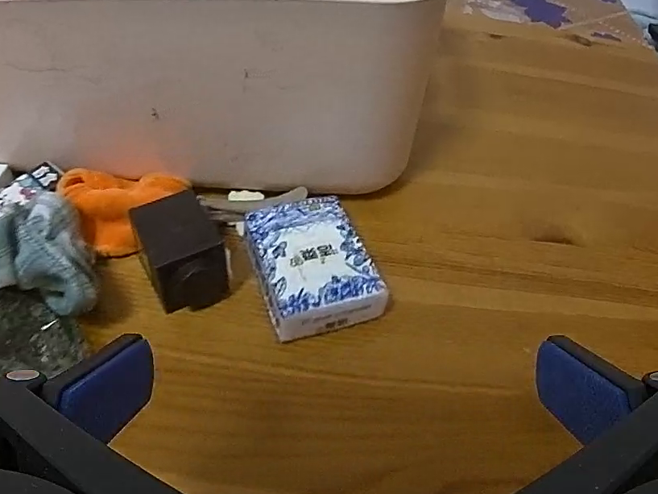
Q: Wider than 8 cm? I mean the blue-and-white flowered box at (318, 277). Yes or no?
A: no
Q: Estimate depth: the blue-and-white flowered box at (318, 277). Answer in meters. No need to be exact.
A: 0.25
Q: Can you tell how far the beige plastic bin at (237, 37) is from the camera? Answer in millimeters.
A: 243
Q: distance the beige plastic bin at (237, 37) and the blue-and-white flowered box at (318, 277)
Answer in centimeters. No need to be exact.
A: 11
